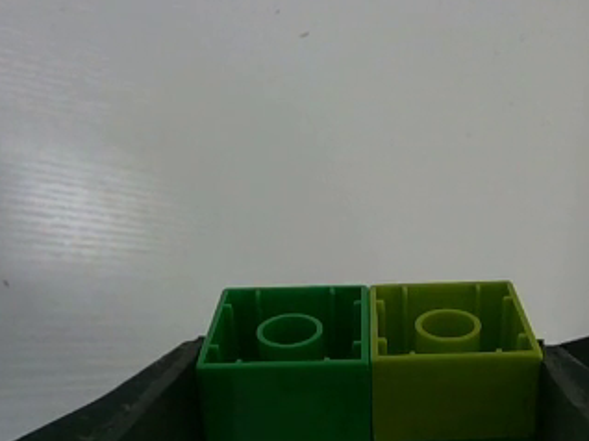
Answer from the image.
In order to be centred horizontally, the two-brick block at (401,384) would have to be shifted to the left.
The displacement taking the two-brick block at (401,384) to the lego block at (454,347), expressed in the camera's left/right, up/down and forward/back, is 1.0 cm to the right, 0.6 cm up and 0.7 cm forward.
